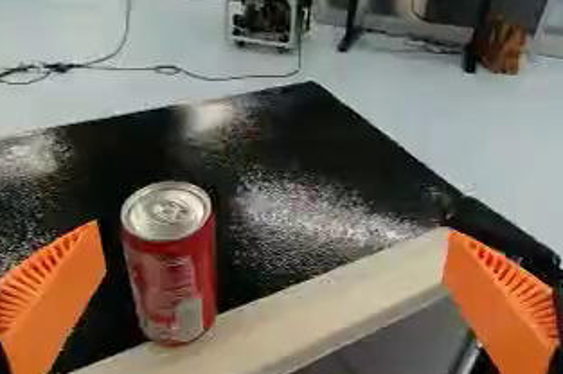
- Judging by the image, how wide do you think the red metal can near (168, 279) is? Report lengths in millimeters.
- approx. 54 millimeters
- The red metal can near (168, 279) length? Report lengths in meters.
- approx. 0.113 meters
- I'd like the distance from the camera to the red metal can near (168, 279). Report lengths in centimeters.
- approx. 26.4 centimeters
